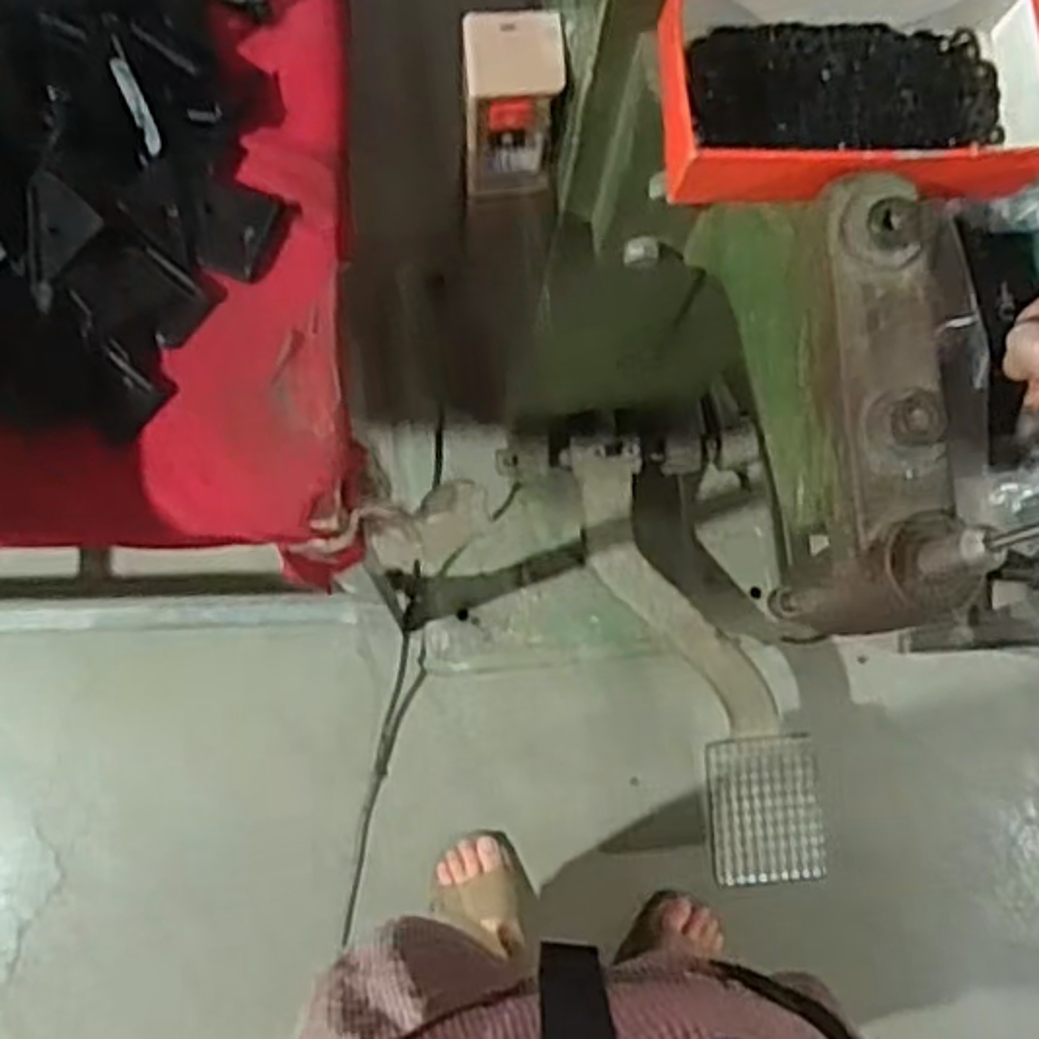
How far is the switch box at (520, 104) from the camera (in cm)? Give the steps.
Edge pixels: (513, 11), (519, 193)
Physical span ≈ 9.9 cm
Span in pixels = √((519 − 513)² + (193 − 11)²) = 182 px
Focal length ≈ 1090 px
Distance from the camera = focal length × physical span ÷ span in pixels = 1090 × 9.9 ÷ 182 = 59.3 cm
